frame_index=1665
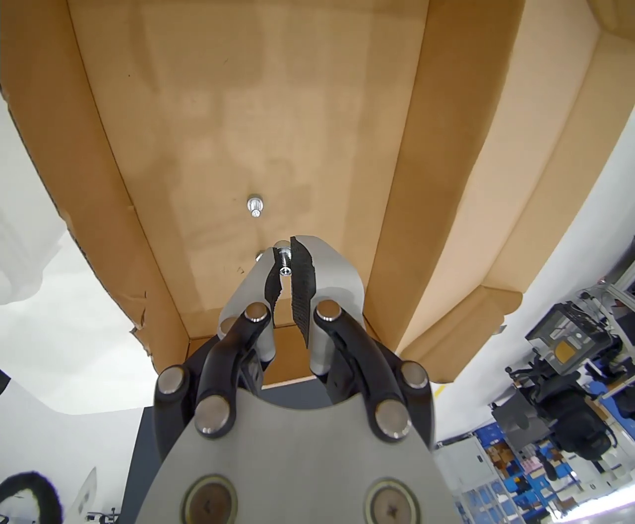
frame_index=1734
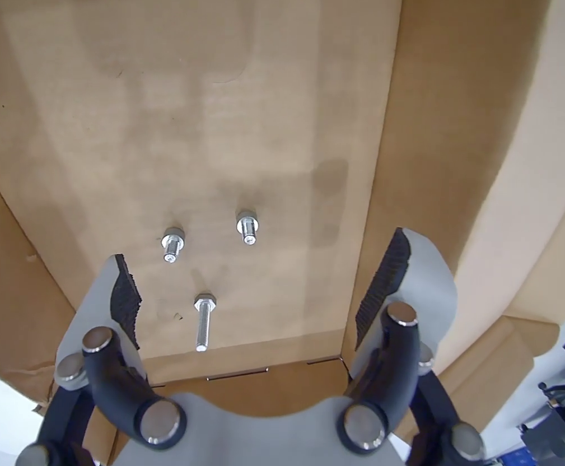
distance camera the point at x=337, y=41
11.9 cm
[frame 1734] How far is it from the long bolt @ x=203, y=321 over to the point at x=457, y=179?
15.9 cm
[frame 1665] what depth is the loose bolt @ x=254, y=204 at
17.7 cm
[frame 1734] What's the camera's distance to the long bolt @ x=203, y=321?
17.2 cm
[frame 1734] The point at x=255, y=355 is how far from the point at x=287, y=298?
7.4 cm
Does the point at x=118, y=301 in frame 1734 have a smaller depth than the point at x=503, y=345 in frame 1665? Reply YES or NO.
YES
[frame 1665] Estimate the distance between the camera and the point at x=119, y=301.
14.2 cm
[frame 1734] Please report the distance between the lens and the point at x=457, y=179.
11.0 cm
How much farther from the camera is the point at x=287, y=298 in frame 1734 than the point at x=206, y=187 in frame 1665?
2.9 cm
